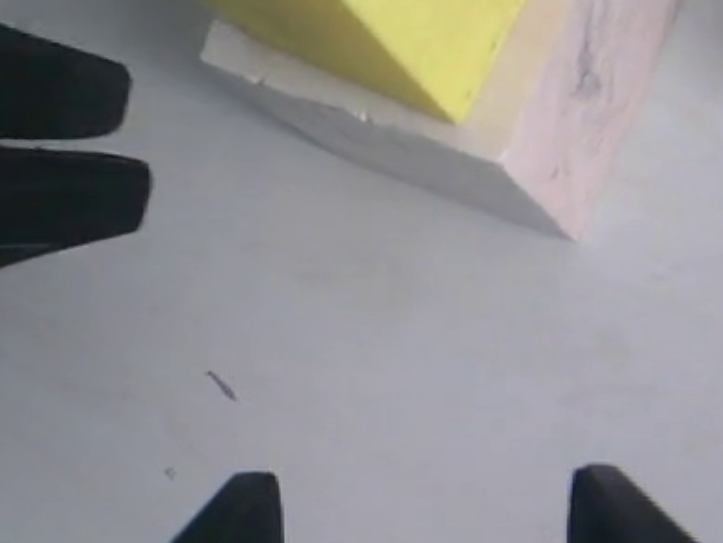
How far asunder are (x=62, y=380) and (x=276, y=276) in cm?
8.8

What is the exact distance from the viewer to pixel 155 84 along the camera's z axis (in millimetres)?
327

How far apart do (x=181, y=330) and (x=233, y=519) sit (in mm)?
208

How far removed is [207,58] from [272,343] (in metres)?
0.100

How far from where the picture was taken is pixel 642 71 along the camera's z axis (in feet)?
0.800

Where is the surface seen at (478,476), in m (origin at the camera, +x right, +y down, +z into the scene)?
(0.033, 0.057, 0.254)

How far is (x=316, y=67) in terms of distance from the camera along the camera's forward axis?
0.672ft

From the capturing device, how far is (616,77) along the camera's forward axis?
226 mm

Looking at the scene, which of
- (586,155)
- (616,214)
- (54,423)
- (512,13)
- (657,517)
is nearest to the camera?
(657,517)

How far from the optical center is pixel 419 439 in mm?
263

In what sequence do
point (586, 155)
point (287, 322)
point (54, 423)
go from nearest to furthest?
point (586, 155), point (287, 322), point (54, 423)

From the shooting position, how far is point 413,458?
263 millimetres

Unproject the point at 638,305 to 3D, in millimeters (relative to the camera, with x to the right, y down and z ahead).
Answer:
(75, 9, 243)

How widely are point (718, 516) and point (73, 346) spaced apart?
0.704 ft

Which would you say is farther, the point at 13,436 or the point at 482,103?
the point at 13,436

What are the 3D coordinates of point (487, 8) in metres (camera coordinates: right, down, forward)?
(0.024, -0.049, 0.172)

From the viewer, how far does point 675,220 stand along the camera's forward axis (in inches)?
9.55

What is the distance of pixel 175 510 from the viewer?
0.964 ft

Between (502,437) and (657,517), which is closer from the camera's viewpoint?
(657,517)

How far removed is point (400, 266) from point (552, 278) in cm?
4.7

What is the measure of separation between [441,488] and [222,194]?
12.1 centimetres

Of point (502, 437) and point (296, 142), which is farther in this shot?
point (296, 142)

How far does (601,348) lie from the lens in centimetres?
24.5
